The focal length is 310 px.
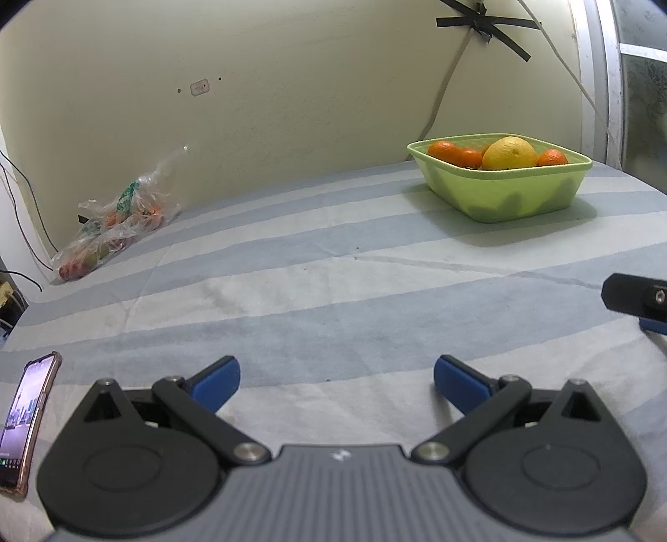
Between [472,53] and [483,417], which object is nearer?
[483,417]

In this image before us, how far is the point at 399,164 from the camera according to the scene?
49.5 cm

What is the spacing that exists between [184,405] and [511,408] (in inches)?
3.53

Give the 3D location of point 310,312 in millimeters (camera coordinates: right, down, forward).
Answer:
(-21, 18, 212)

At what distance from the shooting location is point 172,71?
0.379 metres

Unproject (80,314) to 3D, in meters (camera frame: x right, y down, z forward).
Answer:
(-0.327, 0.034, 0.286)

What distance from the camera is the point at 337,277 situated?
239 mm

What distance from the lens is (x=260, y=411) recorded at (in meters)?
0.155

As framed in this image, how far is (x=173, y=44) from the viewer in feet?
1.148

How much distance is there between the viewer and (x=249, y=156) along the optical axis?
0.491 m

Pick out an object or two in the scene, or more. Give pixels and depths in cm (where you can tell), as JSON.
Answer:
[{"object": "phone", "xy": [27, 421]}, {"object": "large yellow fruit", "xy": [515, 153], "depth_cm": 24.9}, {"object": "wall", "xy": [292, 84], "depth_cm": 42.6}]

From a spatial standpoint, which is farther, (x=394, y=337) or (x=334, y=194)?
(x=334, y=194)

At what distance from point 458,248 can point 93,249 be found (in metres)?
0.533

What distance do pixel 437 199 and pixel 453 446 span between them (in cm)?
30.3

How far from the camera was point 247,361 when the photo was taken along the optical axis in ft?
0.609

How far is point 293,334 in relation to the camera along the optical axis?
198mm

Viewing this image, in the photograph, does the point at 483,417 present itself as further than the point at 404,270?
No

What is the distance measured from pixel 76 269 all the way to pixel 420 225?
21.14 inches
